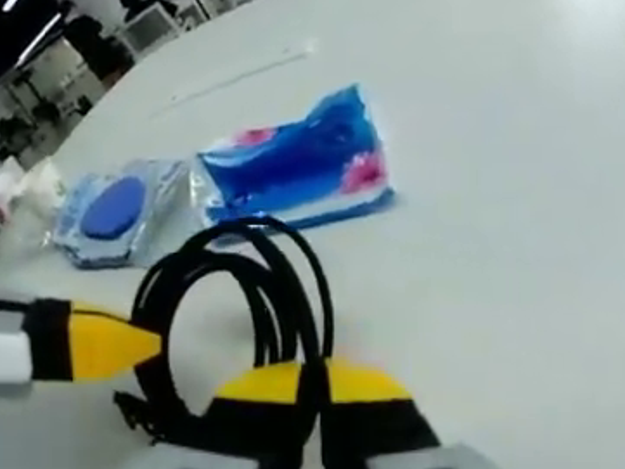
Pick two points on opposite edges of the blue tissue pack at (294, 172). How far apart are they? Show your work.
Physical size: about 12.9 cm
Endpoints: (201, 207), (380, 142)
Apparent size = sqrt((380 - 201)^2 + (207 - 142)^2) = 190 px
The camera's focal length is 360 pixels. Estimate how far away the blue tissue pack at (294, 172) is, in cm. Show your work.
Depth = focal length * physical size / apparent size = 360 * 12.9 / 190 = 24.4 cm
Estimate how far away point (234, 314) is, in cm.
19.4
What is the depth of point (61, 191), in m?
0.368
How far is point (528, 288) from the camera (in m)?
0.135
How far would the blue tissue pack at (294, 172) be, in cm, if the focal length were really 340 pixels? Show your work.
Depth = focal length * physical size / apparent size = 340 * 12.9 / 190 = 23.1 cm
